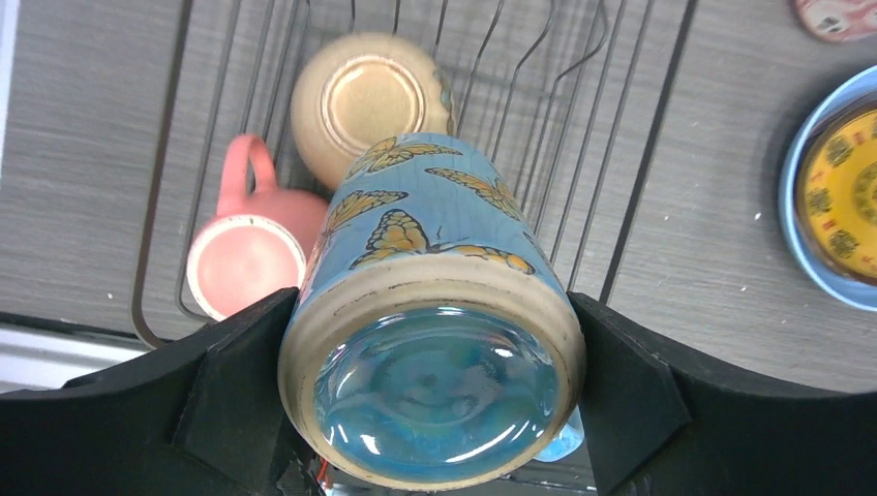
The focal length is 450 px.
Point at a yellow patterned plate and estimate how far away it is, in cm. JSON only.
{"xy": [836, 195], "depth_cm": 36.0}
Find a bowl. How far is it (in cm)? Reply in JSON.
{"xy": [372, 90], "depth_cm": 25.2}
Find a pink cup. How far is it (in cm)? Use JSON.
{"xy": [250, 248], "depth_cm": 21.5}
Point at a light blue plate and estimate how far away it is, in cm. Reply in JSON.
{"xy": [848, 289], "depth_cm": 35.7}
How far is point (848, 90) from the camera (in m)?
0.338
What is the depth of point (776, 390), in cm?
6.7
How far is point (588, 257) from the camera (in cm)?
36.3
